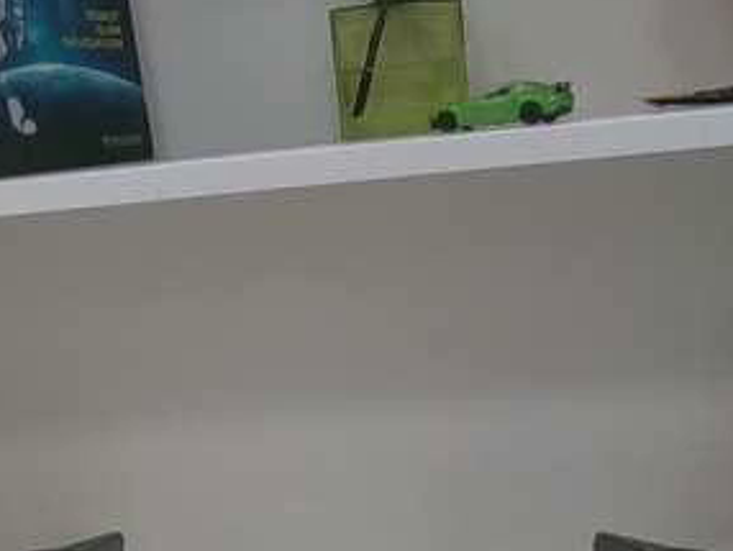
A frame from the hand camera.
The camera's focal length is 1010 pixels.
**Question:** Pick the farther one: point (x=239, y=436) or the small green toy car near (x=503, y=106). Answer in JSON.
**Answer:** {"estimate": "point (x=239, y=436)"}

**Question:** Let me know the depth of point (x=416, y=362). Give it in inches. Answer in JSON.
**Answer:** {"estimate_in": 29.7}

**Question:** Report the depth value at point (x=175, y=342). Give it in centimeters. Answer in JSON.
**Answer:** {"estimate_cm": 76.0}

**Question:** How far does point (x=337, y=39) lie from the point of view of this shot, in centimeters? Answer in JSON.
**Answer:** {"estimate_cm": 68.7}

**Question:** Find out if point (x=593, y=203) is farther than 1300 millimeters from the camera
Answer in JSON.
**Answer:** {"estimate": false}

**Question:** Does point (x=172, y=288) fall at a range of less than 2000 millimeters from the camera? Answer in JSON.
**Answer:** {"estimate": true}

